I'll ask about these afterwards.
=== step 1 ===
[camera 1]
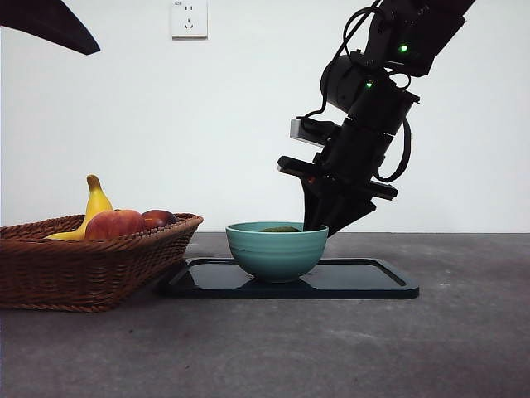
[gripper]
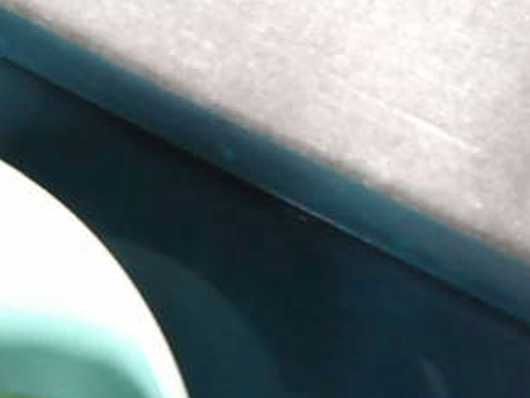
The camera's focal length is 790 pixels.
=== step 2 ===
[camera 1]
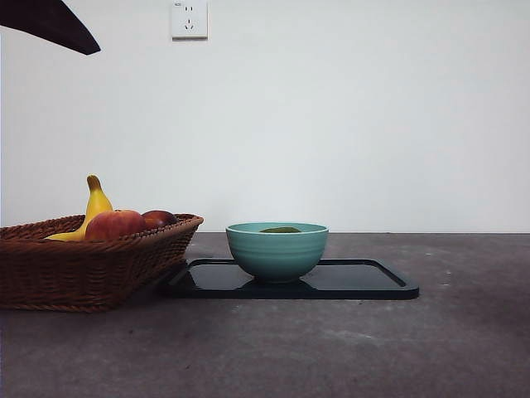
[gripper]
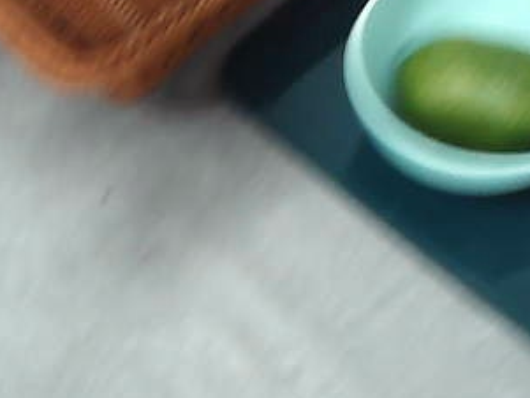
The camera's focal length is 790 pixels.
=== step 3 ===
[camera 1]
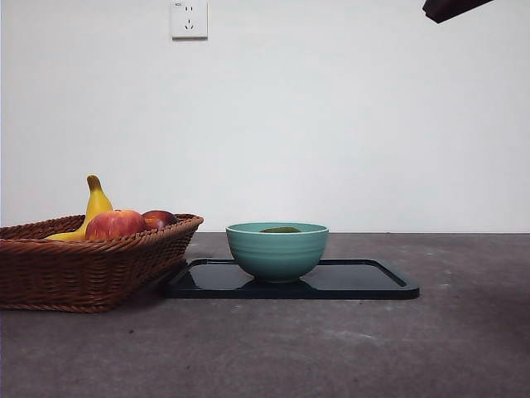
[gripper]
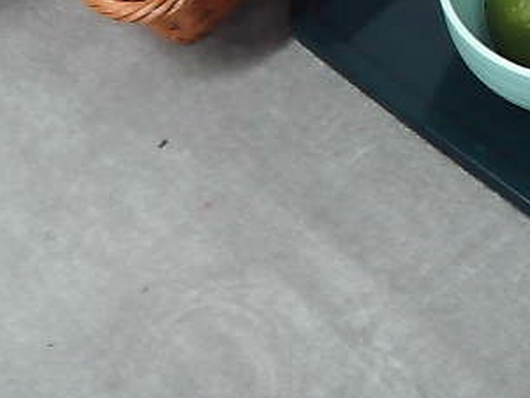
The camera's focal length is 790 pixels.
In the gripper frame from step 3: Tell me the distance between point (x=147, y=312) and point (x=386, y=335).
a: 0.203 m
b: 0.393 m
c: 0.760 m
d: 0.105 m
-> d
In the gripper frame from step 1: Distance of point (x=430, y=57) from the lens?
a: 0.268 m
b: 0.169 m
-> b
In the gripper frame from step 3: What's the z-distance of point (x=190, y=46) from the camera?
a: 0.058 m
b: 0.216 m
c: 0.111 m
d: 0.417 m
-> d
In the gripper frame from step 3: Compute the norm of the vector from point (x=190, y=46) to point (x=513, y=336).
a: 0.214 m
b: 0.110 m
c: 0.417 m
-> a
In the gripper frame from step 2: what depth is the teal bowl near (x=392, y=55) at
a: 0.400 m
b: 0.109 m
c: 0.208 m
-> a
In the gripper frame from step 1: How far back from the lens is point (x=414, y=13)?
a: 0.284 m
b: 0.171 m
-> b
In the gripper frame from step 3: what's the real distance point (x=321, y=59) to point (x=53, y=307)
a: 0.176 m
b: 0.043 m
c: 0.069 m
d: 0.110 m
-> a
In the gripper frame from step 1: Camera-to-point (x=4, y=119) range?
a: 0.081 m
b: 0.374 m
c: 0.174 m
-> c
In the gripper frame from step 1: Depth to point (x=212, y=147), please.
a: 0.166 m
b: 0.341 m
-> a
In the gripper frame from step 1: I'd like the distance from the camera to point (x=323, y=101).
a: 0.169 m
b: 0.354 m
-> a
